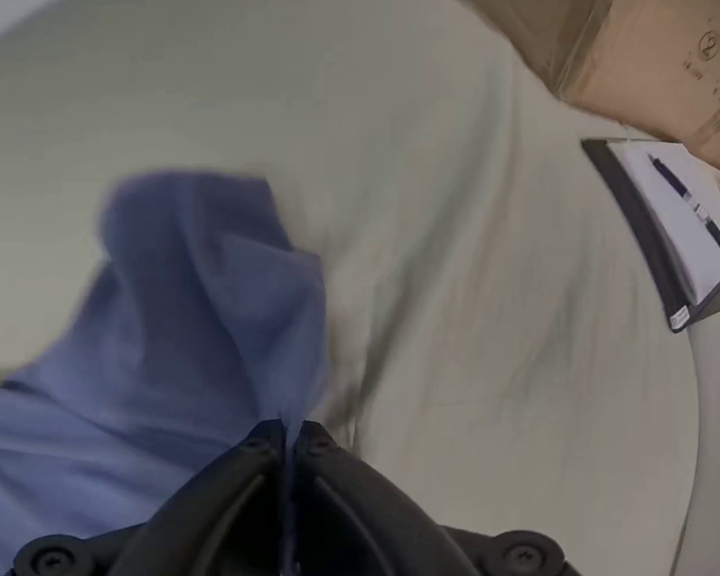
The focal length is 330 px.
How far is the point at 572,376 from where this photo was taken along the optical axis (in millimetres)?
158

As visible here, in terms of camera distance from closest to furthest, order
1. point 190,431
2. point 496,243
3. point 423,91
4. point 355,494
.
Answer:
point 355,494
point 190,431
point 496,243
point 423,91

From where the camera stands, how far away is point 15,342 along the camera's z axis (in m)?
0.128

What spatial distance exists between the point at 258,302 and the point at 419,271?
0.080 m

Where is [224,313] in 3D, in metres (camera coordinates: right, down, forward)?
(-0.061, 0.012, 0.141)

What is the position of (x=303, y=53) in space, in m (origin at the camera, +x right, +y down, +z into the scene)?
(-0.036, -0.188, 0.221)

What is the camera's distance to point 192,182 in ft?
0.520

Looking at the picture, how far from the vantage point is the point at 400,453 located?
13.9cm

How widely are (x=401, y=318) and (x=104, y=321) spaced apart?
15.0 cm

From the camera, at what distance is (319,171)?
18.1cm

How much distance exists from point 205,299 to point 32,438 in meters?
0.135

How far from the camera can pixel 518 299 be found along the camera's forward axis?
0.168 meters

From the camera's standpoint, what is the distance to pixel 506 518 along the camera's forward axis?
132mm

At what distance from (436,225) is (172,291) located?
14.1 centimetres

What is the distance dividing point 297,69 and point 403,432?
9.77 inches

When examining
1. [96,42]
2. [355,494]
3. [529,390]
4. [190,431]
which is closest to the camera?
[355,494]

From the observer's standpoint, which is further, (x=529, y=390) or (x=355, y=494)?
(x=529, y=390)

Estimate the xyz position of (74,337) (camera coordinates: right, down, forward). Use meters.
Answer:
(-0.145, 0.027, 0.125)

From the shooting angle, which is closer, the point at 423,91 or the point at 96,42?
the point at 423,91

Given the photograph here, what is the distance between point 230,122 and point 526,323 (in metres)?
0.215

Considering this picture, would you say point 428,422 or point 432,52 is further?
point 432,52

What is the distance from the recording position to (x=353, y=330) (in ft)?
0.506

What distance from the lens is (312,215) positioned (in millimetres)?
171
